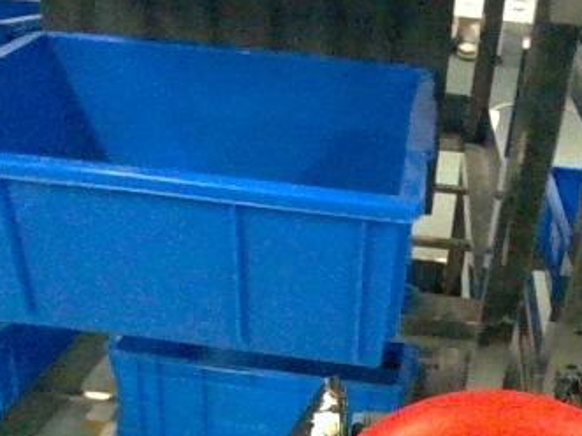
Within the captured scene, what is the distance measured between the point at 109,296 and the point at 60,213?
3.15 inches

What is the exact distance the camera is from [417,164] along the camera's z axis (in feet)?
1.88

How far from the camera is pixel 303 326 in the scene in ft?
1.90

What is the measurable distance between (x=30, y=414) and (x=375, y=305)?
0.77 m

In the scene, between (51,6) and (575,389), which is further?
(51,6)

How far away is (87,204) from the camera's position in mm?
556

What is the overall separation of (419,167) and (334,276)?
111 millimetres

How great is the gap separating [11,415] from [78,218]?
637 millimetres

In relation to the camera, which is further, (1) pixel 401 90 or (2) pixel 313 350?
(1) pixel 401 90

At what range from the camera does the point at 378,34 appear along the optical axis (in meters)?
0.80

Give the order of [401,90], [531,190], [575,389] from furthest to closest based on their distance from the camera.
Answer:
[401,90], [531,190], [575,389]

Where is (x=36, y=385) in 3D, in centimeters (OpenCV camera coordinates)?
(-39.1, 26.3, 116.3)

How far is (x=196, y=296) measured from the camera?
58.1 cm

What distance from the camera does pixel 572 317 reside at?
0.69m

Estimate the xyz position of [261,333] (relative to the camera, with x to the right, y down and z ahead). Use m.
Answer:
(-0.023, 0.095, 0.589)

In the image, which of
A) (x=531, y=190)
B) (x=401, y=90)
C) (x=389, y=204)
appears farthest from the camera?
(x=401, y=90)

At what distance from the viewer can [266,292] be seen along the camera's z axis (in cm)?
56.6

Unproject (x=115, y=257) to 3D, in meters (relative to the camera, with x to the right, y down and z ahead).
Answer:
(-0.134, 0.031, 0.577)

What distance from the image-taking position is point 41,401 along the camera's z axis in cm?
116.9

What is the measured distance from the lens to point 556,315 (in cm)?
68.5

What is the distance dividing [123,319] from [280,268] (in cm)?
15.0

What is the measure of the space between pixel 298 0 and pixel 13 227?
40.3 centimetres

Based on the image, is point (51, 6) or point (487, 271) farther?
point (51, 6)
